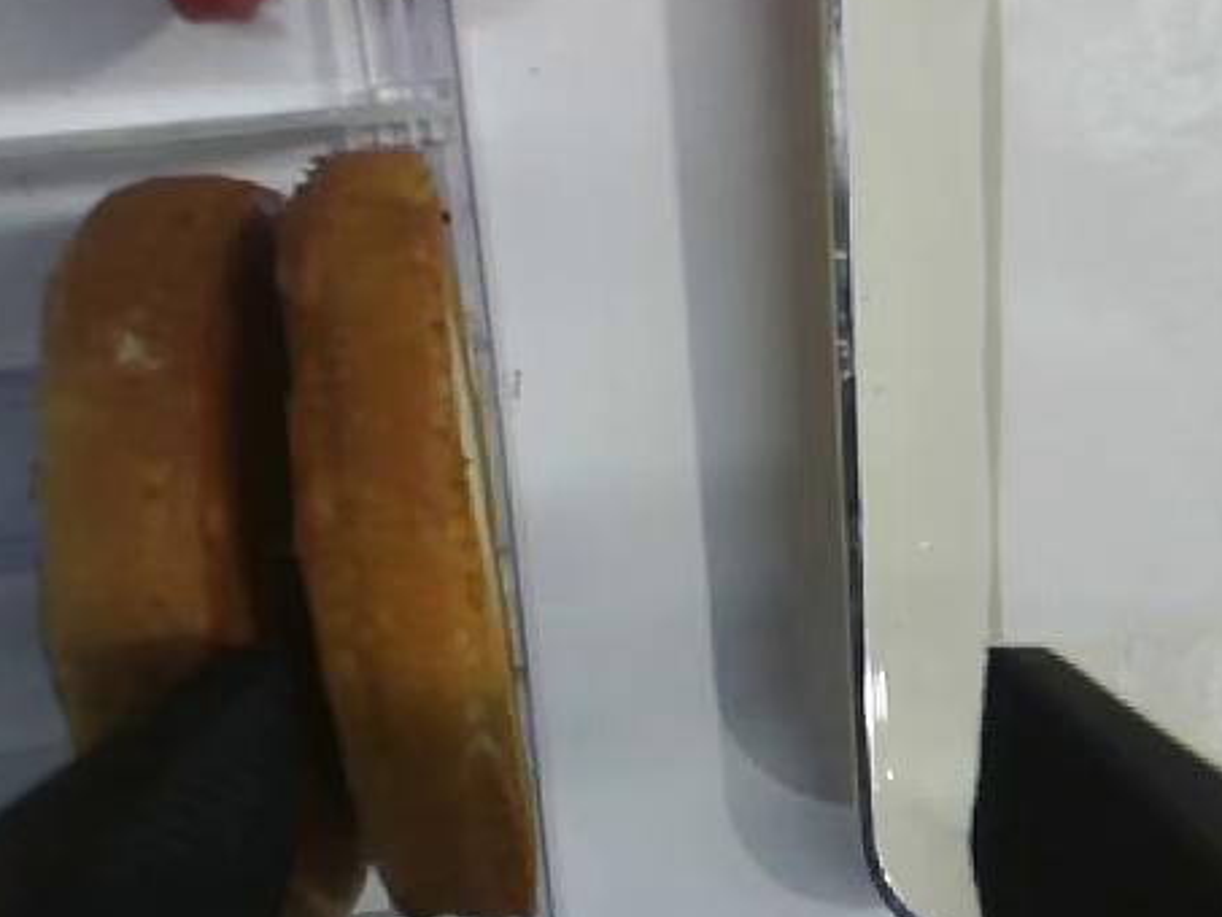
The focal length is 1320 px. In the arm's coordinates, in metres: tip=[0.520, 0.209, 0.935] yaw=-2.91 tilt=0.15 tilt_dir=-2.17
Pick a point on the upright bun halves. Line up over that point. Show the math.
Upright bun halves: at (403, 543)
Going straight down, the gripper lands at: (558, 424)
Error right in the image ≈ -0.022 m
Error up in the image ≈ 0.015 m, after correcting for the viewing angle (in raw pixels, the point is below the landing spot)
Image right, in the arm's axes = (cos(yaw), sin(yaw)) = (cos(-2.91), sin(-2.91)) = (-0.973, -0.230)
Image up, in the arm's axes = (-sin(yaw), cos(yaw)) = (0.230, -0.973)
Move = error right × image right + error up × image up = -0.022 × (-0.973, -0.230) + 0.015 × (0.230, -0.973) = (0.025, -0.010) m
Target = tip + move = (0.520, 0.209) + (0.025, -0.010) = (0.545, 0.199) m
Distance to move = √(0.025² + (-0.010)²) = 0.027 m
Lined up before moving (within 0.02 m)? 0.027 ≥ 0.02, so no
